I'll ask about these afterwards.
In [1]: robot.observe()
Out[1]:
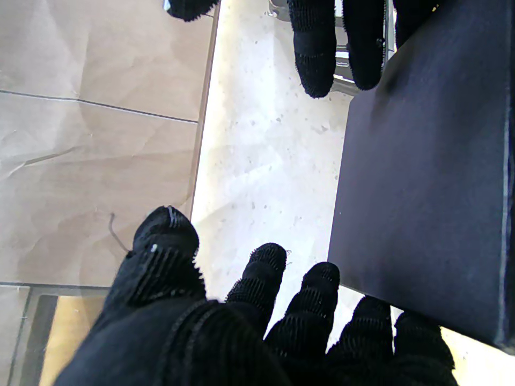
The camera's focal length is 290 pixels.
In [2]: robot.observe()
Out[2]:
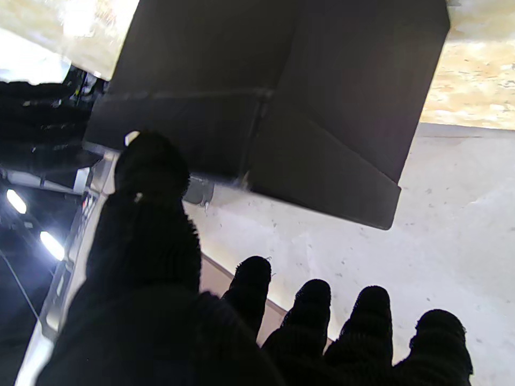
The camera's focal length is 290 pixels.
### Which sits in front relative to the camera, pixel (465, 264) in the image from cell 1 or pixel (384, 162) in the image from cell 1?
pixel (465, 264) in the image from cell 1

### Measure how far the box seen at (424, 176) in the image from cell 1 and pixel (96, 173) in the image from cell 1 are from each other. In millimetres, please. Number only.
389

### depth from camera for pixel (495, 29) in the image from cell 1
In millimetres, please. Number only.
89

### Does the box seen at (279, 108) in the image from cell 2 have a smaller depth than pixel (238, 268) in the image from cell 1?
yes

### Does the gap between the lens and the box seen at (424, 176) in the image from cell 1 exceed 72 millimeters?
yes

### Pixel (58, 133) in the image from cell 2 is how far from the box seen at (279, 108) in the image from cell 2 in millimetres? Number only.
275

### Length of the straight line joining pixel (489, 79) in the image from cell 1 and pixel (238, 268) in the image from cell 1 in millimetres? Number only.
336

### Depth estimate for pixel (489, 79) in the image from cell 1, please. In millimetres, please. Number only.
88

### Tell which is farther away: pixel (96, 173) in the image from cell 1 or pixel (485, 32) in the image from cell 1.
pixel (96, 173) in the image from cell 1

